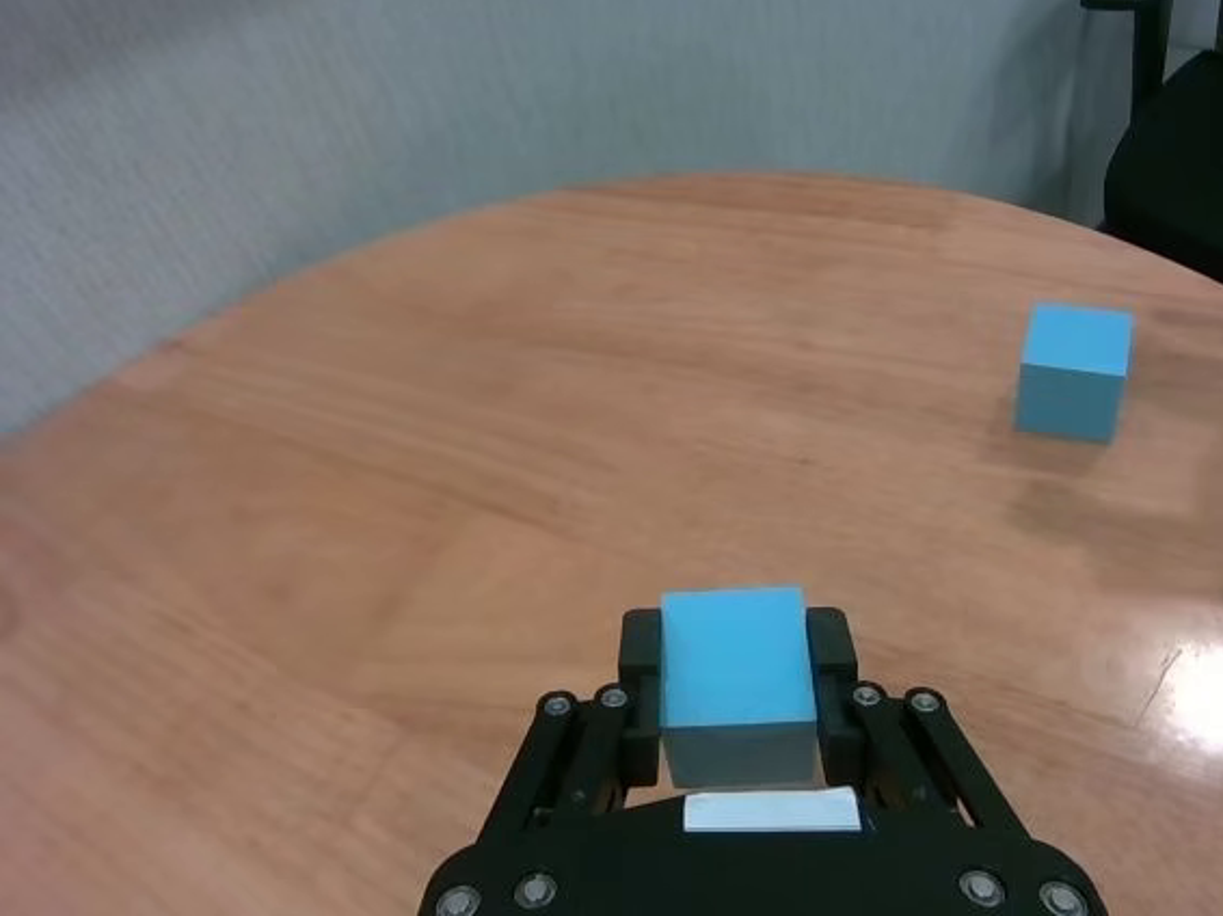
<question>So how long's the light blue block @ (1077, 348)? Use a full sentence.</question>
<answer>At its longest, the light blue block @ (1077, 348) measures roughly 4.0 centimetres.</answer>
